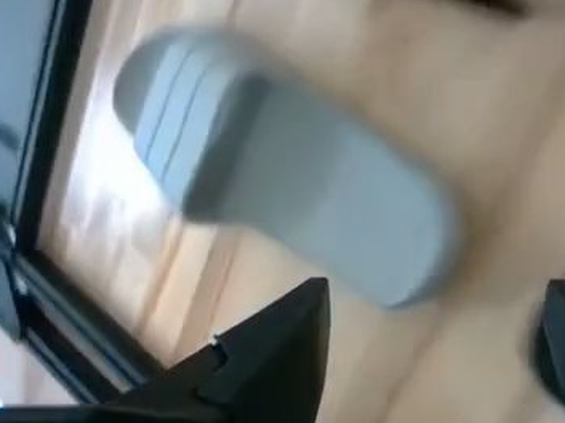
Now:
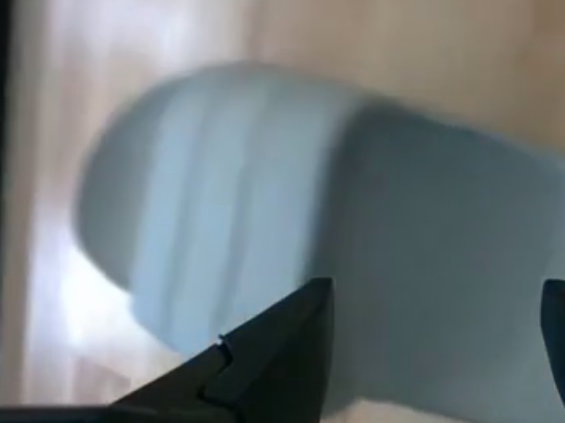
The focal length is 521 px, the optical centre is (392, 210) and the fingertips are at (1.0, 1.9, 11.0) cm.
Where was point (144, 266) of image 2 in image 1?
[141, 128]
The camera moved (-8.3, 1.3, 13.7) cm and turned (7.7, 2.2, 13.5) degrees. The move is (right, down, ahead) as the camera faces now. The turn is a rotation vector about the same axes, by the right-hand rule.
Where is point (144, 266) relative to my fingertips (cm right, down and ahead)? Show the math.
Match in image 1: (141, 128)
Lens distortion: small, but the parallax is too slight for a reliable depth
Depth by eye ≈ 16.3 cm
Right of the camera = (x - centre x) × depth / focal length = (144 - 392) × 16.3 / 521 = -7.8 cm
Down from the camera = (y - centre y) × depth / focal length = (266 - 210) × 16.3 / 521 = 1.8 cm
From the fingertips = (right, down, depth) - fingertips = (-7.8, 1.8, 16.3) - (1.0, 1.9, 11.0) = (-8.8, -0.1, 5.3) cm
If I closed now, would that point be between the fingertips? no
